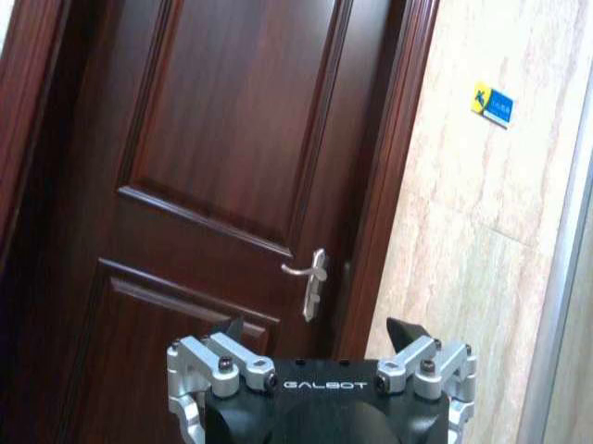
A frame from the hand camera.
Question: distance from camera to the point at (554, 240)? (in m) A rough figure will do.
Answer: The point at (554, 240) appears at a camera distance of 0.85m.

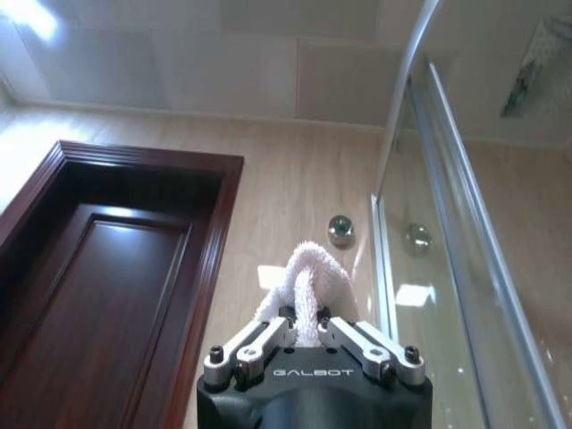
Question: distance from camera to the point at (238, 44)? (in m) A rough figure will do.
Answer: The point at (238, 44) appears at a camera distance of 1.18m.

